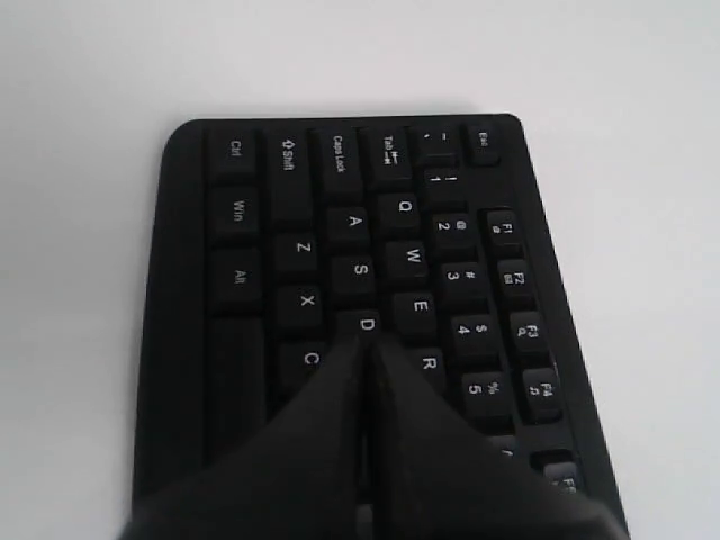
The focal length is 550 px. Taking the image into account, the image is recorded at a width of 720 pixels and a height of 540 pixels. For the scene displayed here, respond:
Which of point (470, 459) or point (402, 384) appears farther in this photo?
point (402, 384)

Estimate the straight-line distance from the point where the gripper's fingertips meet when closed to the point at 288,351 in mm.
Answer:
59

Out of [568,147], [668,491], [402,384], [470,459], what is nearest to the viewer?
[470,459]

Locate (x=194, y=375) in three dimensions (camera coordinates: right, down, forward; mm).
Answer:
(-51, 39, 171)

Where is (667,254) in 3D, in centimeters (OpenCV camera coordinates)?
(12.9, 0.3, 23.4)

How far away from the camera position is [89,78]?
0.22m

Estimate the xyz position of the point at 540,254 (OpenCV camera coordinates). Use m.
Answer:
(0.066, 0.003, 0.201)

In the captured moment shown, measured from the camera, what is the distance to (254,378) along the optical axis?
0.17 metres

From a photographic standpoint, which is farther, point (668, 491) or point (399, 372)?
point (668, 491)

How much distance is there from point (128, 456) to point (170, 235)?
7.1 cm

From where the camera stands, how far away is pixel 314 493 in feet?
0.19

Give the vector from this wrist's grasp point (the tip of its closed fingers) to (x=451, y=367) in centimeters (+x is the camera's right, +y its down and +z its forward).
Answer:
(2.9, 0.6, 6.2)

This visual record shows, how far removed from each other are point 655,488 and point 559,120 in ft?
0.50

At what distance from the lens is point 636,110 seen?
0.26m

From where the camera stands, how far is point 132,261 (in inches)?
7.73

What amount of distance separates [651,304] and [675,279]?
0.056ft

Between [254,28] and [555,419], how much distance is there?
19.7 cm

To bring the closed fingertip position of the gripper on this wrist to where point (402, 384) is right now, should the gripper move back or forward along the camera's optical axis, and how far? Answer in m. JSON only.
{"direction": "back", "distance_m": 0.028}

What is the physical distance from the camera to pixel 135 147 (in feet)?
0.70

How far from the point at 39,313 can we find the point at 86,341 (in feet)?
0.06

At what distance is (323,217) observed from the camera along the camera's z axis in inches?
7.67

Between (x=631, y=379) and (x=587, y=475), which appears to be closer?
(x=587, y=475)

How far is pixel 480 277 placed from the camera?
0.19 metres

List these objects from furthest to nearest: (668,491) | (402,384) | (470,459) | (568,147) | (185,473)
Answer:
1. (568,147)
2. (668,491)
3. (185,473)
4. (402,384)
5. (470,459)

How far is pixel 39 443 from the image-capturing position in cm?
17.1

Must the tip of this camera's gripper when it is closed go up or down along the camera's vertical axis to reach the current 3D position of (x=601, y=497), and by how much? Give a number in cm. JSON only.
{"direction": "down", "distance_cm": 4.3}

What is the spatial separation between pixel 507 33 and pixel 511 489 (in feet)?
0.82
